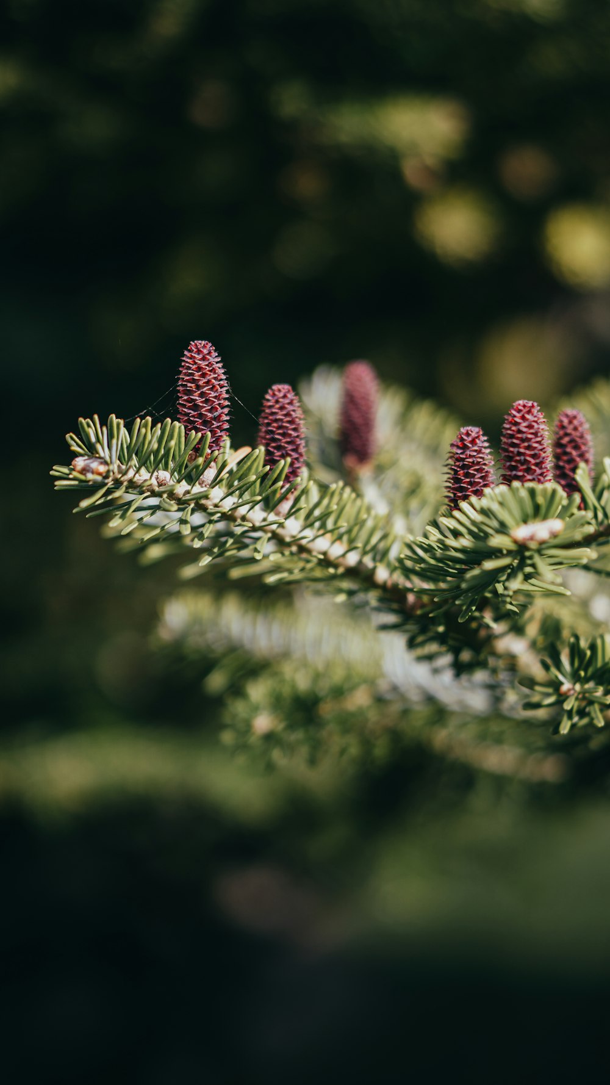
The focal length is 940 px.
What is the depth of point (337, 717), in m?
0.409
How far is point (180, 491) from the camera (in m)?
0.278
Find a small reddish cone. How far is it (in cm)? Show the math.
Location: (203, 393)
Opposite edges: (196, 340), (211, 451)
Span in the image = sqrt((211 - 196)^2 + (451 - 340)^2) = 112 px
Real span ≈ 3.3 cm
Distance = focal length * real span / span in the image = 940 * 3.3 / 112 = 27.7 cm
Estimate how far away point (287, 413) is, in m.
0.299
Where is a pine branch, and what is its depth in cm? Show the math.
Location: (231, 507)
Opposite edges: (68, 442), (407, 585)
Span in the image = sqrt((407 - 68)^2 + (585 - 442)^2) = 368 px
Real span ≈ 11.4 cm
Distance = focal length * real span / span in the image = 940 * 11.4 / 368 = 29.1 cm
